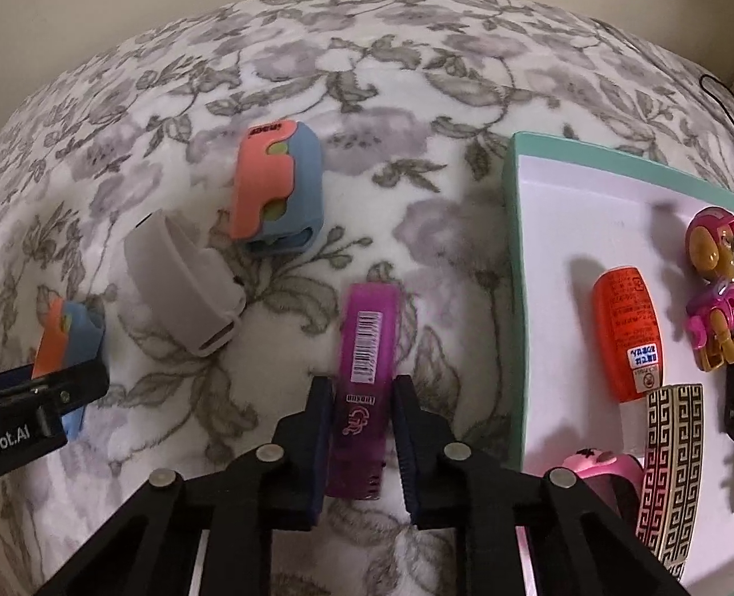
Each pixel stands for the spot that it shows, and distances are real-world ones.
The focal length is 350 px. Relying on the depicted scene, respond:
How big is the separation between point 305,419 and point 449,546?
0.244 feet

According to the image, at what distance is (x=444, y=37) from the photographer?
216mm

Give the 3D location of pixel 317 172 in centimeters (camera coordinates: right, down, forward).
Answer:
(-2.2, -5.8, 15.3)

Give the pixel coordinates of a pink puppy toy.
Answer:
(716, 281)

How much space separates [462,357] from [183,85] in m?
0.292

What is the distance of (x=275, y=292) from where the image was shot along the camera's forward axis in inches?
5.74

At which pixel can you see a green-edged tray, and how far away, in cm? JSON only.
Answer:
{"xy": [516, 270], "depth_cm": 11.7}

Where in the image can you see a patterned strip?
(670, 470)

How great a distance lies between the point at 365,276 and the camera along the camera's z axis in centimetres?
14.5

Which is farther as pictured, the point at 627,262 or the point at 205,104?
the point at 205,104

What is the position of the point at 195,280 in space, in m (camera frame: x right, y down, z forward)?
(-0.059, -0.006, 0.110)

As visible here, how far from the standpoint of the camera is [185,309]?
0.112 meters

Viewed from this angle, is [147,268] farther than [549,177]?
No

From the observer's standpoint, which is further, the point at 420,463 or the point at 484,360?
the point at 484,360

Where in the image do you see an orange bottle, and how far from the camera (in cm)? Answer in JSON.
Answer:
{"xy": [626, 338], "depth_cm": 10.5}

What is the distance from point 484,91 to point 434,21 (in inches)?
4.71

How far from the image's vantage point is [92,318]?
0.484 ft

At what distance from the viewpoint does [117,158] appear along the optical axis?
0.197 m

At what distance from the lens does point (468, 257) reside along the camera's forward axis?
145 millimetres

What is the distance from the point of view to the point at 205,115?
0.199 meters

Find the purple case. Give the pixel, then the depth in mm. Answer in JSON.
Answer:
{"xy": [366, 361], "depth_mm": 121}

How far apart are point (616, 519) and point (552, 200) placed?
0.469 ft

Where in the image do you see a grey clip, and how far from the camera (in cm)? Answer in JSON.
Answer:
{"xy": [182, 281], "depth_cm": 10.7}
